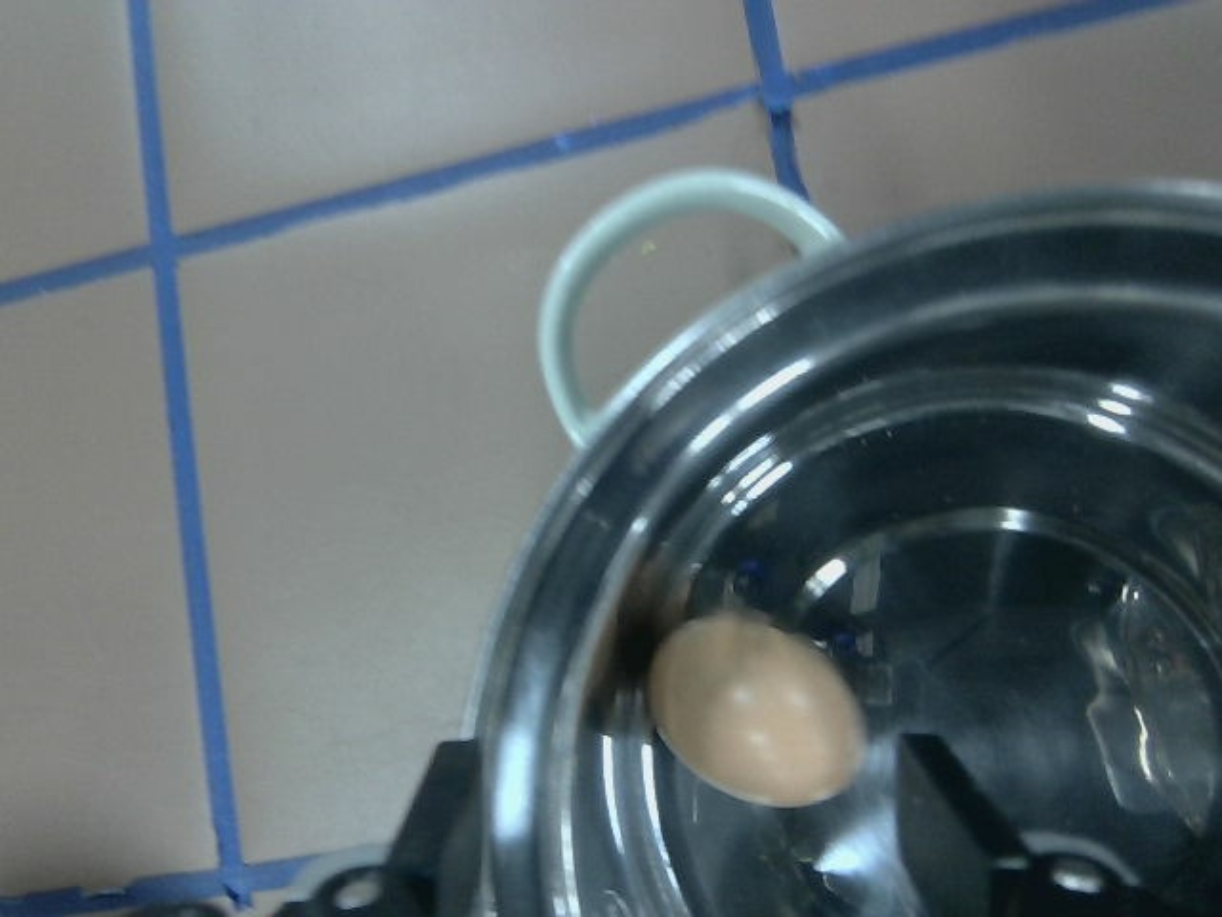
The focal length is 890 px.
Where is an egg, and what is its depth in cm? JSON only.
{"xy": [753, 707], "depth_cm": 22.5}
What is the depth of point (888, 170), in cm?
30.7
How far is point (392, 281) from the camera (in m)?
0.34
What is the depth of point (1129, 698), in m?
0.24
